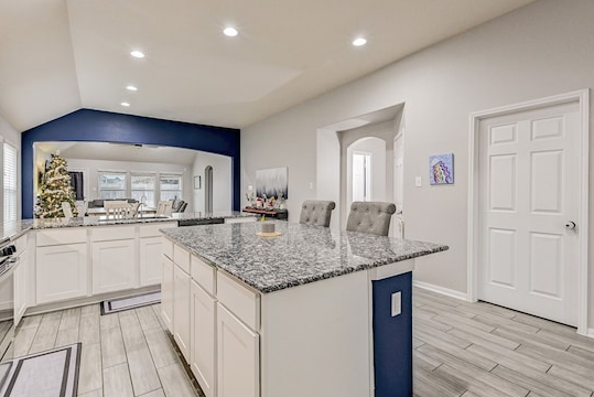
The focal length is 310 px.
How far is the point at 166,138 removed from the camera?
6.69 meters

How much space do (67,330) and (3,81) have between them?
9.28 ft

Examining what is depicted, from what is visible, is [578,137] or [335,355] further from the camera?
[578,137]

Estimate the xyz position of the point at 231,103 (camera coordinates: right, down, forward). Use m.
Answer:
(-1.18, -1.71, 5.67)

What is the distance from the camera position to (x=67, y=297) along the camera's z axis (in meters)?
3.15

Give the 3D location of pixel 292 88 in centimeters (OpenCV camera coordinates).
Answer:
(-8, -174, 504)

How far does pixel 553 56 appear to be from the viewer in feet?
9.33

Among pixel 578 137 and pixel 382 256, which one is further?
pixel 578 137

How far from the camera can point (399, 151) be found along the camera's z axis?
4471mm

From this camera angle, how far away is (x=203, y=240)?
2107 mm

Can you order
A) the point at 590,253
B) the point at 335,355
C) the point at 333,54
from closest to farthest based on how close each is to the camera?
the point at 335,355, the point at 590,253, the point at 333,54

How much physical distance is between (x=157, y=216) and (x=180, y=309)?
2.24 metres

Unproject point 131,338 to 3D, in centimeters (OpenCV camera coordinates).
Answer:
(-138, 117, 255)

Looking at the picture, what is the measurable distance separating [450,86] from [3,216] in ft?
20.8

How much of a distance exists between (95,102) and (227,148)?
2903 mm

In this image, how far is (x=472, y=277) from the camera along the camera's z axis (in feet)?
11.0

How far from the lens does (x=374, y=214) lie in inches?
100.0

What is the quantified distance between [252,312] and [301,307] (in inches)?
7.9

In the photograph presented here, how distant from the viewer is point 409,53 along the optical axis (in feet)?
12.8

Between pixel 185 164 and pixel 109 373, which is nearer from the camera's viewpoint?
pixel 109 373

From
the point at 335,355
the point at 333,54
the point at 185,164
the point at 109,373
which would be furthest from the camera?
the point at 185,164

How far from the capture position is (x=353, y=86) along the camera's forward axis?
15.6ft

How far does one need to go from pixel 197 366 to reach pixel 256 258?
2.77ft
